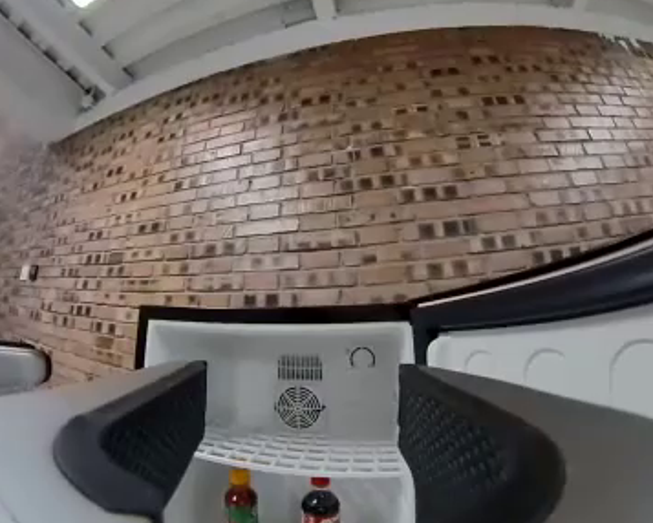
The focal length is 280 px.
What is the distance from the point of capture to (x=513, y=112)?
852mm

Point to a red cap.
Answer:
(321,483)

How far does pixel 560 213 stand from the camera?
74.5 cm

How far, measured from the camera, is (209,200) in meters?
1.00

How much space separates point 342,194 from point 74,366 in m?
1.41

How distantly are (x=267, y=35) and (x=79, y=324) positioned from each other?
1.78 metres

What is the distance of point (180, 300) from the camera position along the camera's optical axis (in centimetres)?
92.1

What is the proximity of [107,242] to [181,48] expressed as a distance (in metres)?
1.40

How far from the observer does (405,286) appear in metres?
0.79

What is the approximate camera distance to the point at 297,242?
0.89 m

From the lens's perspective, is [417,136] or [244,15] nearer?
[417,136]

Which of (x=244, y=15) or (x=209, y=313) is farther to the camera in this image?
(x=244, y=15)

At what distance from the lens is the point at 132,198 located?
1.09m

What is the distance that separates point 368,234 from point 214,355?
0.55 meters

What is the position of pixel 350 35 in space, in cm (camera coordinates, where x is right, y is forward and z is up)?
(13.6, 108.8, 111.0)

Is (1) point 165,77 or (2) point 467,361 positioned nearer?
(2) point 467,361

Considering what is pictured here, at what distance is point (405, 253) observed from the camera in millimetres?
815

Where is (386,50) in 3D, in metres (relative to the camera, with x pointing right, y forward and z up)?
(0.296, 1.035, 0.963)
